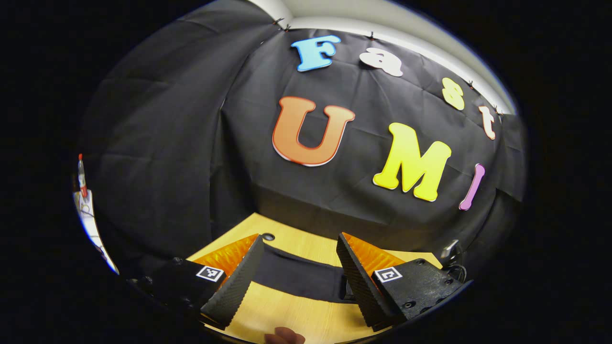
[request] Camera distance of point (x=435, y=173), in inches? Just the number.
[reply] 18.5
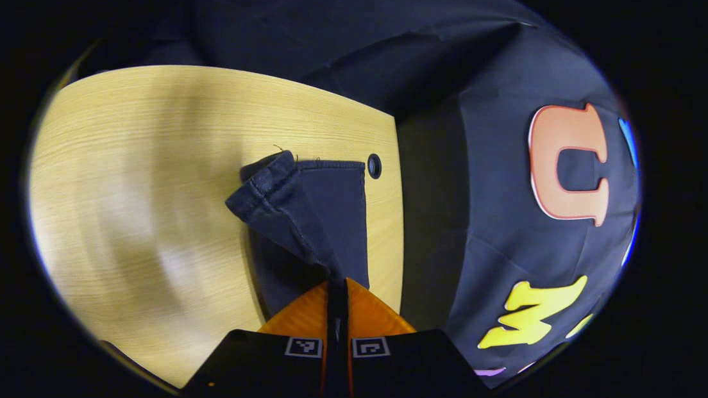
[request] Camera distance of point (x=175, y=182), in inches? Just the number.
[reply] 4.7
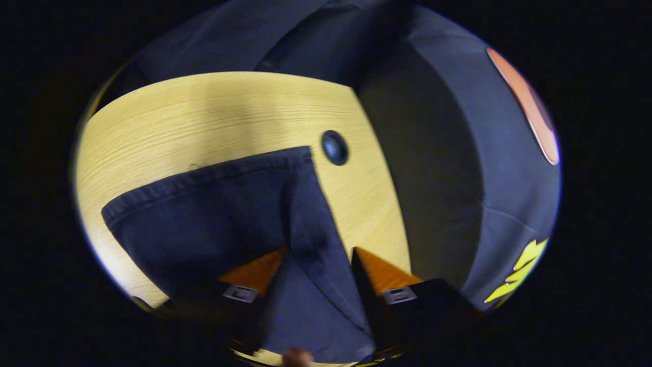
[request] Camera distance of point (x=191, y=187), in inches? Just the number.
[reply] 3.6
